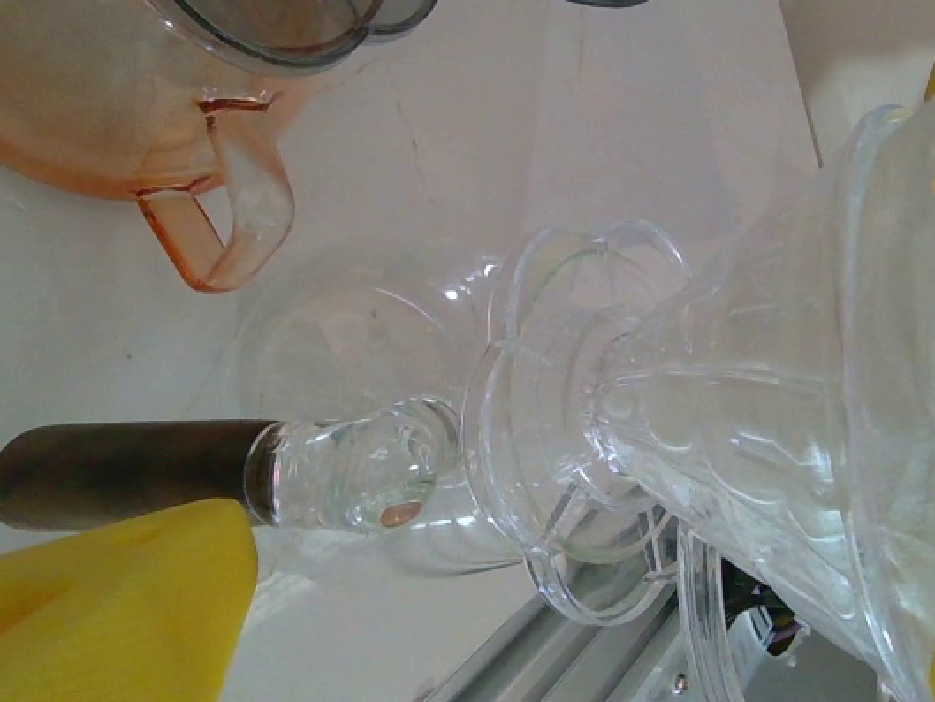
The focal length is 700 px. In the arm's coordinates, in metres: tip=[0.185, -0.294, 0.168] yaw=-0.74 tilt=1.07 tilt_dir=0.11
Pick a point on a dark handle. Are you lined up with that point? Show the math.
Dark handle: at (64, 476)
Going straight down, the gripper lands at: (346, 518)
Gap right in the image ≈ -0.033 m
Gap up in the image ≈ 0.008 m
Image right, in the arm's axes = (cos(yaw), sin(yaw)) = (cos(-0.74), sin(-0.74)) = (0.738, -0.674)
Image up, in the arm's axes = (-sin(yaw), cos(yaw)) = (0.674, 0.738)
Move = gap right × image right + gap up × image up = -0.033 × (0.738, -0.674) + 0.008 × (0.674, 0.738) = (-0.019, 0.028) m
New position = tip + move = (0.185, -0.294) + (-0.019, 0.028) = (0.166, -0.266) m
Length of the move = √((-0.019)² + 0.028²) = 0.034 m
Lined up (within 0.02 m)? 0.034 ≥ 0.02, so no
